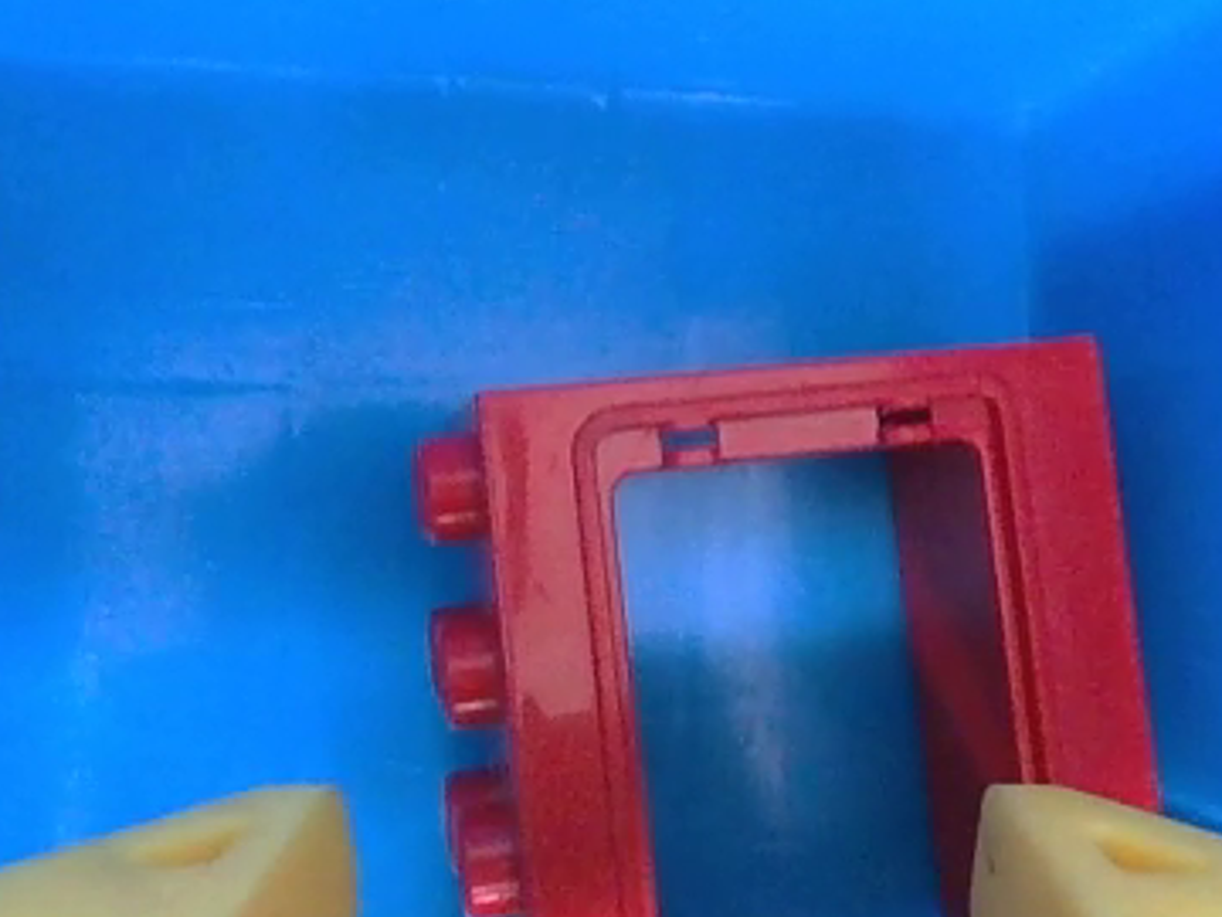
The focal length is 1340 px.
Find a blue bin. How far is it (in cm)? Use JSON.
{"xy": [171, 15], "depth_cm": 12.4}
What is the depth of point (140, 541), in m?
0.131
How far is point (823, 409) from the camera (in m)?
0.118
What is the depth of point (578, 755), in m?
0.108
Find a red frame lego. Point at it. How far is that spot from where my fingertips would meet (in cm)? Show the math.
Where the fingertips would meet: at (663, 860), depth: about 9.3 cm
Red frame lego: at (992, 439), depth: about 12.1 cm
Ahead = object depth - fingertip depth = 12.1 - 9.3 = 2.8 cm
Right of the fingertips: about 3.0 cm
Down from the fingertips: about -2.8 cm
Straight-line distance = sqrt(ahead^2 + right^2 + down^2) = sqrt(2.8^2 + 3.0^2 + (-2.8)^2) = 5.0 cm
